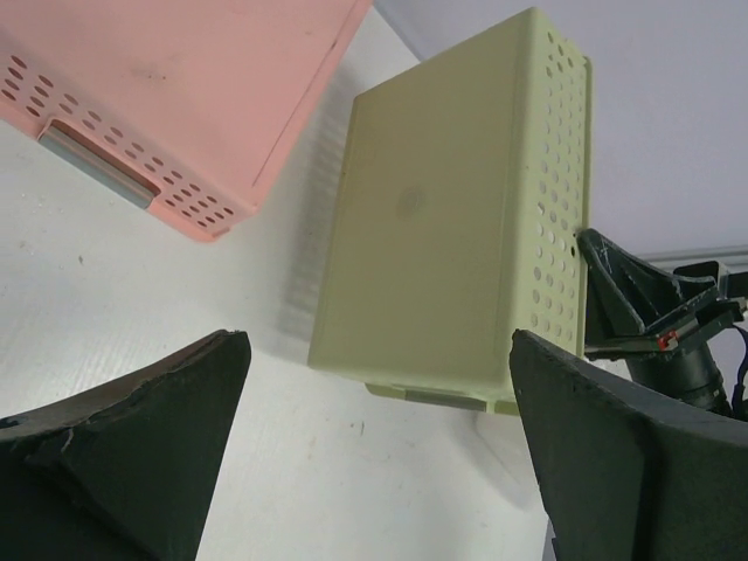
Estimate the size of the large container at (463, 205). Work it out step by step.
Physical span ≈ 29.2 cm
Edges: (437, 403), (501, 23)
Apparent span = √((501 - 437)² + (403 - 23)²) = 385 px
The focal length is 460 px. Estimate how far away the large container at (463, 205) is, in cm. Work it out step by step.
Depth = focal length × physical span / apparent span = 460 × 29.2 / 385 = 34.9 cm
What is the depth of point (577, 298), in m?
0.323
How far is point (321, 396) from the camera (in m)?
0.472
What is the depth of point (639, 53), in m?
0.545
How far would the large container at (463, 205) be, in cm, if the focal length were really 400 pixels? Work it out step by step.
Depth = focal length × physical span / apparent span = 400 × 29.2 / 385 = 30.3 cm
